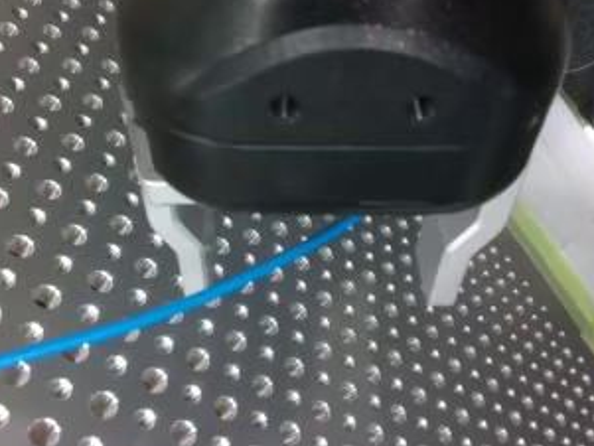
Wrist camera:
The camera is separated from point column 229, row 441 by 20.5 cm.
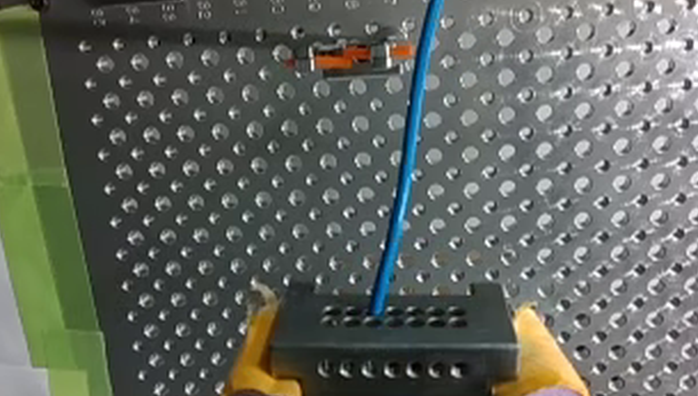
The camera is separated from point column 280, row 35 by 37.8 cm.
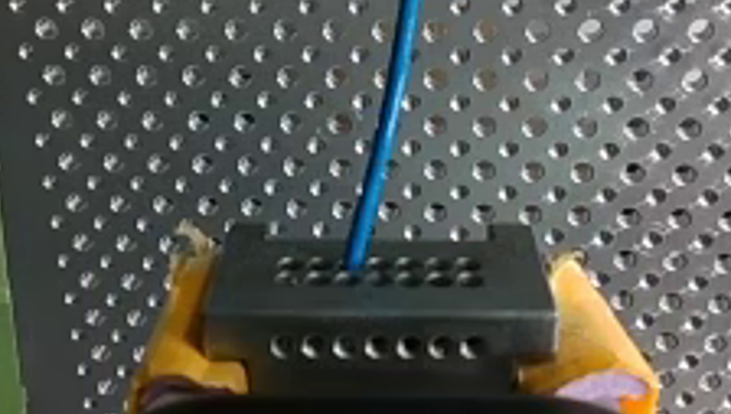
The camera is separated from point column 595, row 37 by 37.9 cm.
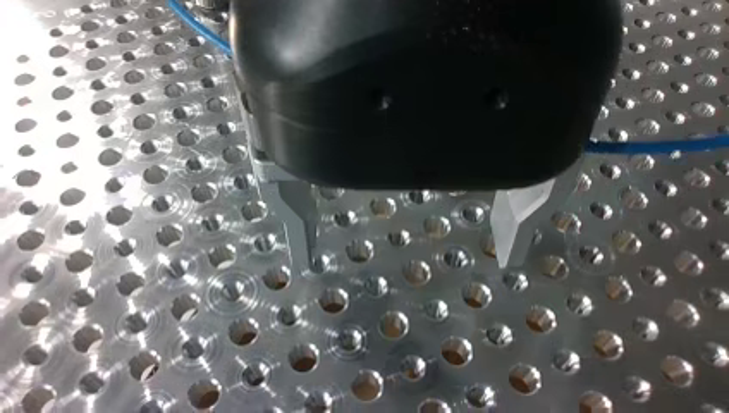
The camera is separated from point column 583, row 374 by 15.2 cm.
